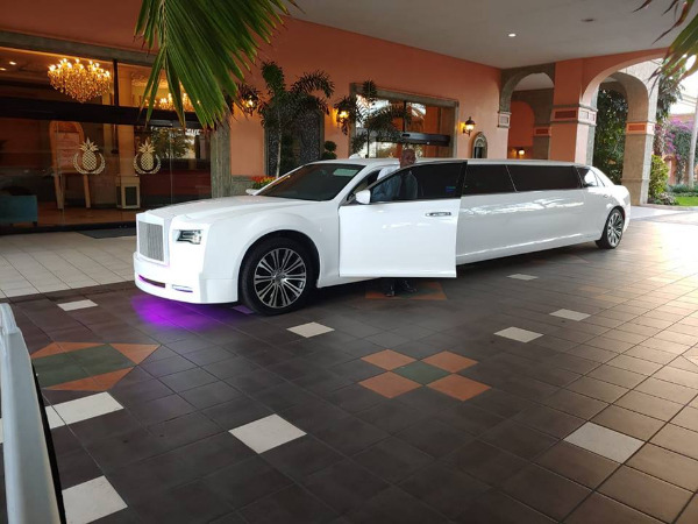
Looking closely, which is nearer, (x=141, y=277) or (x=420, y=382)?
(x=420, y=382)

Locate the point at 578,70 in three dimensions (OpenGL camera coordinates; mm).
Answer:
(6926, 5769, -16688)

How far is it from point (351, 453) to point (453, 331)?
232 centimetres

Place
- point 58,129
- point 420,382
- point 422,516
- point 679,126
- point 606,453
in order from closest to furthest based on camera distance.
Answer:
point 422,516 < point 606,453 < point 420,382 < point 58,129 < point 679,126

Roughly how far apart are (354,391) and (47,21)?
377 inches

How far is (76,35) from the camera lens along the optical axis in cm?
1017

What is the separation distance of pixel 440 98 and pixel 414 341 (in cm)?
1309

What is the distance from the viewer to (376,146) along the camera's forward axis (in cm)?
1502

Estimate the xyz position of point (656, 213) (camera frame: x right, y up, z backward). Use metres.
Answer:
(9.32, 1.46, -16.77)

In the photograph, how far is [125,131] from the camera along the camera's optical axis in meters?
11.4

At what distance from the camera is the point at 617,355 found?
447 centimetres

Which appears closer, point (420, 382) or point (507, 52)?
point (420, 382)

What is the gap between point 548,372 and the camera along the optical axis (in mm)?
4109

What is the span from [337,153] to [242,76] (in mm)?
12872

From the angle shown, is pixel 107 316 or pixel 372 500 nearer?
pixel 372 500

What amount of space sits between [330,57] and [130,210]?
6.00 meters

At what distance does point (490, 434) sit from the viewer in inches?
124

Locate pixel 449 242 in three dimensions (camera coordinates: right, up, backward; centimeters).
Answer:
(108, 21, -593)

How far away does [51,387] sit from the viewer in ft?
12.3

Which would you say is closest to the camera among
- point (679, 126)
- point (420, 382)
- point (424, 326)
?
point (420, 382)

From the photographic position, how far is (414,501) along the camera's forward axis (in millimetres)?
2539

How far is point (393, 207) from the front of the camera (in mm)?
5816

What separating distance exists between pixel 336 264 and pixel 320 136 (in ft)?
27.5
